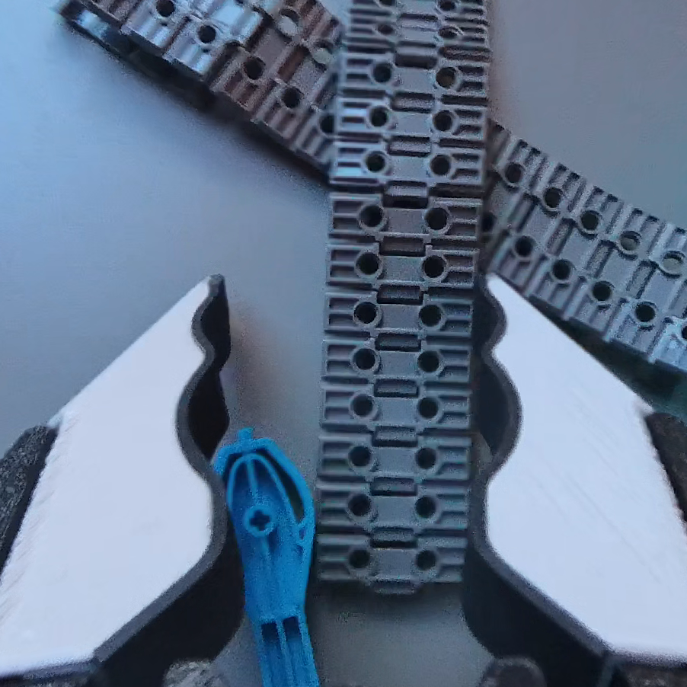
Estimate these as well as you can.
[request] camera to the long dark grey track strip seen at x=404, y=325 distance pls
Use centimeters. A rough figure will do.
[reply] Looks like 15 cm.
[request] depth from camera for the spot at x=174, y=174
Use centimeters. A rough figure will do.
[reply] It's about 16 cm away.
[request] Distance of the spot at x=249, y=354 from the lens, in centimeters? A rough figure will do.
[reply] That's 16 cm.
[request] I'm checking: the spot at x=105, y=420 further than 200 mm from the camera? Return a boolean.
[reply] False
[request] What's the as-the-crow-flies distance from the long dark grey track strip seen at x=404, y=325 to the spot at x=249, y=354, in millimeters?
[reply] roughly 41 mm
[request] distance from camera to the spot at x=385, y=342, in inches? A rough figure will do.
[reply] Close to 6 in.
